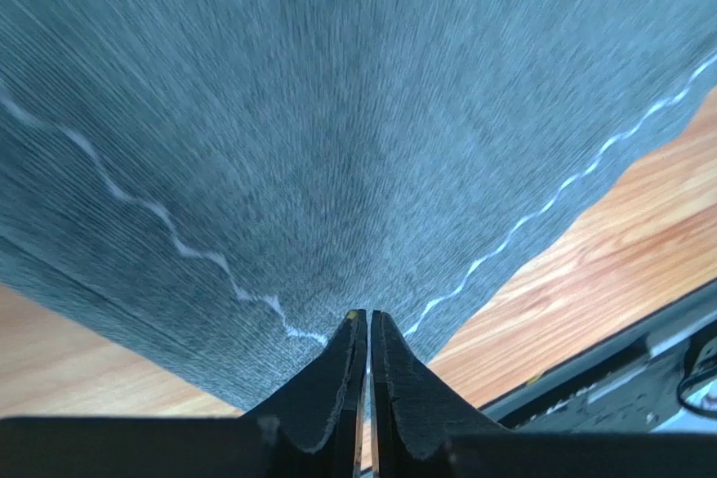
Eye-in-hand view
[INFO] gripper lateral delta to the cloth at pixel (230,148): left 35 millimeters
[INFO] distance camera to the cloth: 135 millimeters
